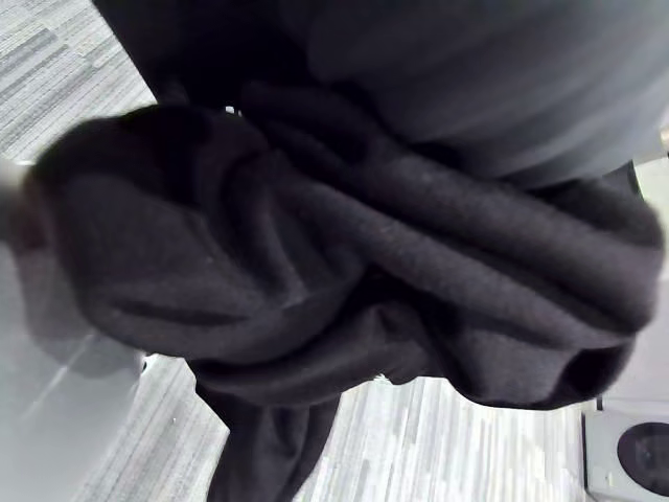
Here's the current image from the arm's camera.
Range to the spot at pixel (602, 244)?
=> 59 mm
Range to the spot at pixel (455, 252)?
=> 61 mm
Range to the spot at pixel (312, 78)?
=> 62 mm
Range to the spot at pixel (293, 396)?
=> 85 mm
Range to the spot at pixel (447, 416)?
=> 1043 mm
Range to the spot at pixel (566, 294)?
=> 62 mm
